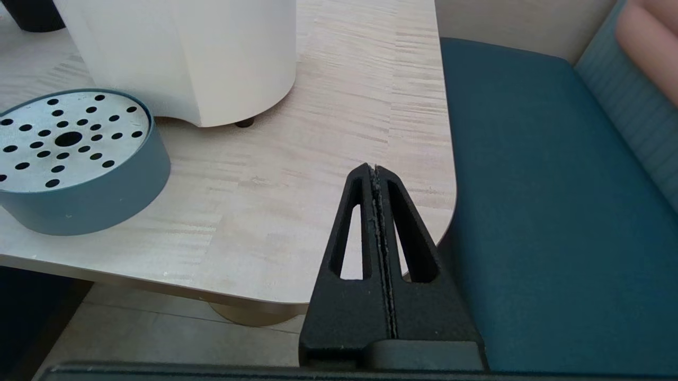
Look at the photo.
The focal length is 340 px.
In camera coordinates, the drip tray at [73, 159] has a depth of 245mm.
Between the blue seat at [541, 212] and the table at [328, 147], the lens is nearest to the table.
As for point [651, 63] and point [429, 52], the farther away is point [651, 63].
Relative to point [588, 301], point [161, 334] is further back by 353mm.
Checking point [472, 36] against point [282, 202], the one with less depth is point [282, 202].
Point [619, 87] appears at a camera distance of 907mm.
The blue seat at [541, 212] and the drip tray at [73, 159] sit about 732mm from each other.
